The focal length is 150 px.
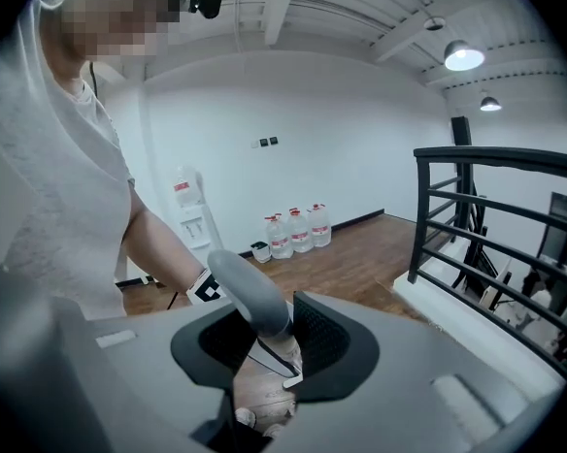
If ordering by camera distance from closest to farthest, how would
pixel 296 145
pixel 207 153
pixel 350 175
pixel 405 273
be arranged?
pixel 405 273 < pixel 207 153 < pixel 296 145 < pixel 350 175

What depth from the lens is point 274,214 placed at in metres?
1.86

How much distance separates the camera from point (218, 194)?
5.349 ft

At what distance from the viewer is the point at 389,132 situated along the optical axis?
1986 mm

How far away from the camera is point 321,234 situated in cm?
185.2

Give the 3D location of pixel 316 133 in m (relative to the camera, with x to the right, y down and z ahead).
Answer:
(0.457, -1.232, 1.728)

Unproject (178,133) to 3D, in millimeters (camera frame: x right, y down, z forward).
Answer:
(-1226, -1084, 1294)

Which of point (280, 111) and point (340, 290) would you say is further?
point (280, 111)

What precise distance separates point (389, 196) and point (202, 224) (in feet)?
9.76

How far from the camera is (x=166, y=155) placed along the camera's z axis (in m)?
1.33

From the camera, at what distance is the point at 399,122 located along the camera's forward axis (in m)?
1.98

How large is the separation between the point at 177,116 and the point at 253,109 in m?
0.94

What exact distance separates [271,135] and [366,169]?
60.52 inches

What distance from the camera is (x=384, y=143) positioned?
2015 millimetres

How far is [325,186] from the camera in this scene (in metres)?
1.96

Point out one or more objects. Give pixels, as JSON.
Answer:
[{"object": "matt grey grip", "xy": [246, 289]}]

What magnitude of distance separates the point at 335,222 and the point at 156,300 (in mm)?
2564

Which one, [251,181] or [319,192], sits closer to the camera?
[251,181]
